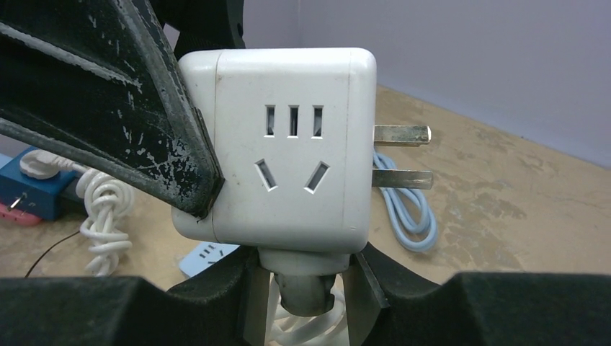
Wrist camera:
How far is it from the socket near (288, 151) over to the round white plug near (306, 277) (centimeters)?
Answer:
4.1 cm.
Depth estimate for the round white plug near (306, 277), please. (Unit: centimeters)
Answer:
9.8 cm.
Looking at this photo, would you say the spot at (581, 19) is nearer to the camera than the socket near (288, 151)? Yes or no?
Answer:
No.
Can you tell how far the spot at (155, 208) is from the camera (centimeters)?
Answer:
41.2 cm.
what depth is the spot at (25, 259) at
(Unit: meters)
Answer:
0.352 m.
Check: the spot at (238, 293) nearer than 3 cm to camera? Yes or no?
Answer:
No.
